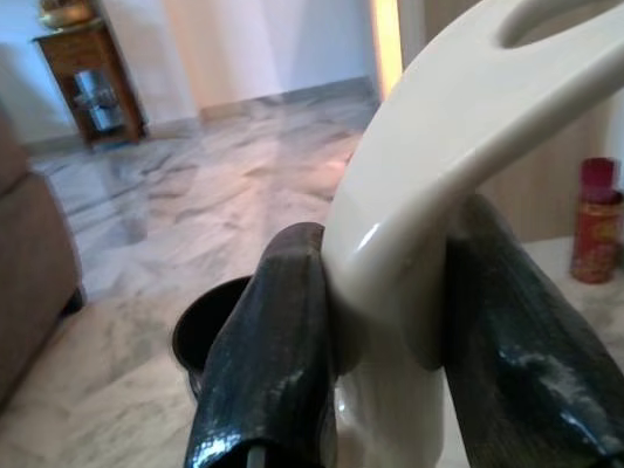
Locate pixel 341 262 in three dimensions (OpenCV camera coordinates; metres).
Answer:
(0.004, 0.004, 0.071)

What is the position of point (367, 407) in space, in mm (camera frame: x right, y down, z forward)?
(11, 33, 90)

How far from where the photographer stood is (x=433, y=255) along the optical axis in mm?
66

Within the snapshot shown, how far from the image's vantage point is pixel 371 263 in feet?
0.214

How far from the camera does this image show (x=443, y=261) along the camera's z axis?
70 mm

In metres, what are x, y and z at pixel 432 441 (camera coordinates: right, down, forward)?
(0.027, 0.046, 0.103)

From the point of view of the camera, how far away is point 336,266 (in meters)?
0.072

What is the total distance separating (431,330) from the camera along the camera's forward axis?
2.92 inches

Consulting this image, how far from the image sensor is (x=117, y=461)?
3.377 ft

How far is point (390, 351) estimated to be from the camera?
2.95 inches

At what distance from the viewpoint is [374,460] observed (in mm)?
99

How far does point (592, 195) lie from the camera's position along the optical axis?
106.5 cm
